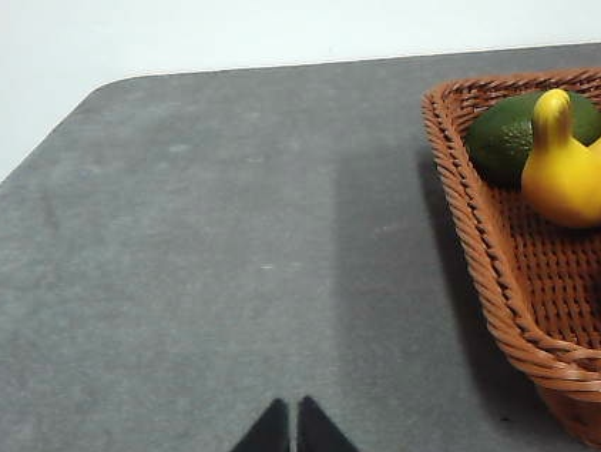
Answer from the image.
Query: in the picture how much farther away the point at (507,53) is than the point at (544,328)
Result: roughly 400mm
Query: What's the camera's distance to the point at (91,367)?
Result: roughly 313mm
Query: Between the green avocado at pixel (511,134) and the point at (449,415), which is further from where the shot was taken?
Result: the green avocado at pixel (511,134)
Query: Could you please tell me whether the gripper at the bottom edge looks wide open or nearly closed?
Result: The gripper looks nearly closed, with its dark tips close together.
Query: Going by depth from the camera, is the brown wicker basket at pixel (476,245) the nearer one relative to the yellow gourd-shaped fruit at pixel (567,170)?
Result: yes
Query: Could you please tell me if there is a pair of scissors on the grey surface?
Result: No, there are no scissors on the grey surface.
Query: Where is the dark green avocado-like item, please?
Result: In the brown wicker basket
